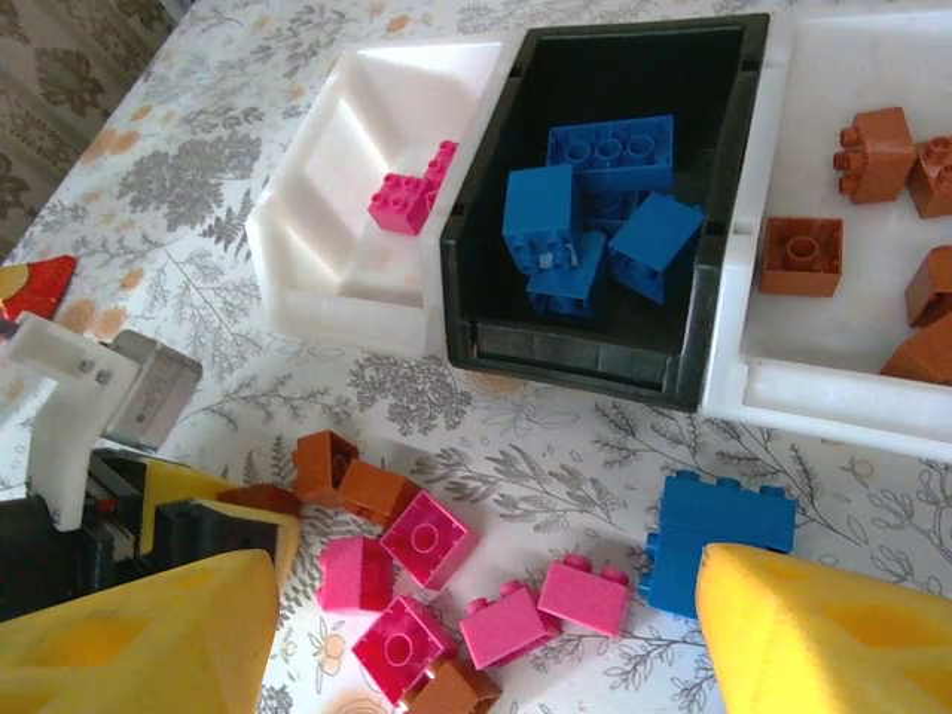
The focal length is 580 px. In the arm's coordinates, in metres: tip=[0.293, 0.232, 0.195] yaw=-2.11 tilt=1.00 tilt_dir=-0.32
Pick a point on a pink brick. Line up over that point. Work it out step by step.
Pink brick: pixel (583, 598)
Going straight down, the gripper lands at: (613, 639)
Gap right in the image ≈ -0.010 m
Gap up in the image ≈ 0.014 m
Image right, in the arm's axes = (cos(yaw), sin(yaw)) = (cos(-2.11), sin(-2.11)) = (-0.513, -0.858)
Image up, in the arm's axes = (-sin(yaw), cos(yaw)) = (0.858, -0.513)
Move = gap right · image right + gap up · image up = -0.010 · (-0.513, -0.858) + 0.014 · (0.858, -0.513) = (0.017, 0.001) m
Goal = tip + move = (0.293, 0.232) + (0.017, 0.001) = (0.310, 0.233) m
Distance to move = √(0.017² + 0.001²) = 0.017 m
Lined up before moving (within 0.02 m)? 0.017 < 0.02, so yes
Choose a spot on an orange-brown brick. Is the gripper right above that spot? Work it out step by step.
Orange-brown brick: pixel (378, 494)
Going straight down, the gripper lands at: (613, 639)
Gap right in the image ≈ -0.100 m
Gap up in the image ≈ 0.064 m
Image right, in the arm's axes = (cos(yaw), sin(yaw)) = (cos(-2.11), sin(-2.11)) = (-0.513, -0.858)
Image up, in the arm's axes = (-sin(yaw), cos(yaw)) = (0.858, -0.513)
Move = gap right · image right + gap up · image up = -0.100 · (-0.513, -0.858) + 0.064 · (0.858, -0.513) = (0.106, 0.053) m
Goal = tip + move = (0.293, 0.232) + (0.106, 0.053) = (0.399, 0.285) m
Distance to move = √(0.106² + 0.053²) = 0.119 m
Lined up (within 0.02 m)? 0.119 ≥ 0.02, so no
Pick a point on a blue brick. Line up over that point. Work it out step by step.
Blue brick: pixel (616, 156)
Going straight down, the gripper lands at: (613, 639)
Gap right in the image ≈ 0.032 m
Gap up in the image ≈ 0.219 m
Image right, in the arm's axes = (cos(yaw), sin(yaw)) = (cos(-2.11), sin(-2.11)) = (-0.513, -0.858)
Image up, in the arm's axes = (-sin(yaw), cos(yaw)) = (0.858, -0.513)
Move = gap right · image right + gap up · image up = 0.032 · (-0.513, -0.858) + 0.219 · (0.858, -0.513) = (0.171, -0.140) m
Goal = tip + move = (0.293, 0.232) + (0.171, -0.140) = (0.464, 0.092) m
Distance to move = √(0.171² + (-0.140)²) = 0.221 m
Lined up before moving (within 0.02 m)? 0.221 ≥ 0.02, so no
